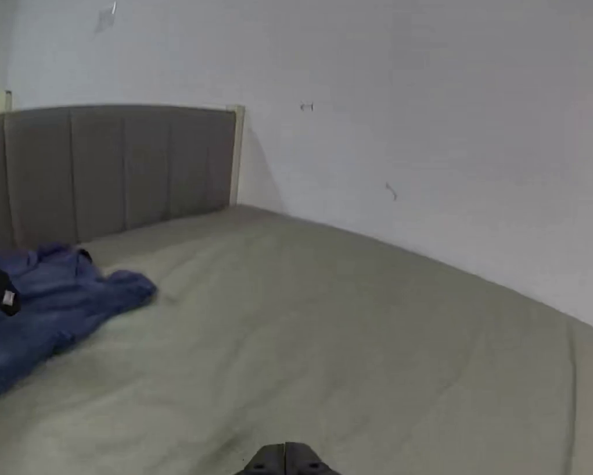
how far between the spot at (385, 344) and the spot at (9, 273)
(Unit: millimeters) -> roughly 732 mm
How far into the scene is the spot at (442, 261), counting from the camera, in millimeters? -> Around 969 mm.
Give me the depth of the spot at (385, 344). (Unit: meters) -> The spot at (385, 344) sits about 0.484 m away.
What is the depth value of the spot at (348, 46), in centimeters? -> Its depth is about 97.7 cm.
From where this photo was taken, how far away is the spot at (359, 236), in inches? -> The spot at (359, 236) sits about 41.4 in away.
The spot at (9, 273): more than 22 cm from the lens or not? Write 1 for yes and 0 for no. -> 1
